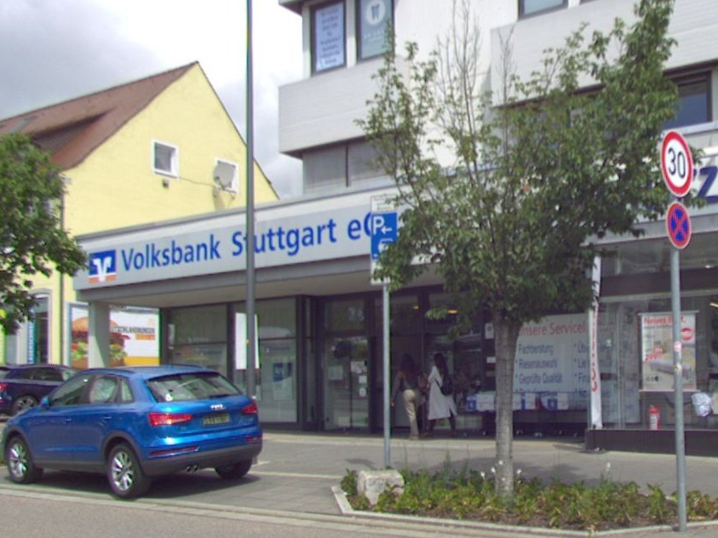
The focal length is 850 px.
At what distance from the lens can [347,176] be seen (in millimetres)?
20530

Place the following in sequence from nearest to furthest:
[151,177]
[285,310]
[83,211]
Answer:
[285,310]
[83,211]
[151,177]

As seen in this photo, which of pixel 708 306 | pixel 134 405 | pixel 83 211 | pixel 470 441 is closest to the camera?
pixel 134 405

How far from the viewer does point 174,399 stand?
1094 cm

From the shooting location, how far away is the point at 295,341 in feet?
64.6

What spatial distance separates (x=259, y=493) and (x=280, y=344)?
9.31m

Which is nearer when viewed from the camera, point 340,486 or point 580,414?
point 340,486

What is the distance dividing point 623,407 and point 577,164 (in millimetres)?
8346

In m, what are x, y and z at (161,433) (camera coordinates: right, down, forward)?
(-2.34, 1.94, 10.56)

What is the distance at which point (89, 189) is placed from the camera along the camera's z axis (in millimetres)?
31092

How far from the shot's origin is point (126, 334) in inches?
1238

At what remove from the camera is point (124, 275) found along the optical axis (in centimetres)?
1997

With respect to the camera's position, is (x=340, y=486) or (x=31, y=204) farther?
(x=31, y=204)

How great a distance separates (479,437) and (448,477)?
5693mm

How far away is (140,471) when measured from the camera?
10744 mm

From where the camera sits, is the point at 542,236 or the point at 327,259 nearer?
the point at 542,236

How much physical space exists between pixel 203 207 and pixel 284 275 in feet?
61.1

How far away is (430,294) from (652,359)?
642 cm

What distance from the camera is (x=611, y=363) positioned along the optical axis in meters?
13.6

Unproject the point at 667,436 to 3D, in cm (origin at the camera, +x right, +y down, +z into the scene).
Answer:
(458, 240, 1200)

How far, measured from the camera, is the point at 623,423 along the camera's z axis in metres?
13.8

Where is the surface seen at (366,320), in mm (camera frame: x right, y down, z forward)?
(198, 1127, 19099)

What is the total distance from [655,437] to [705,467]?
3989 mm
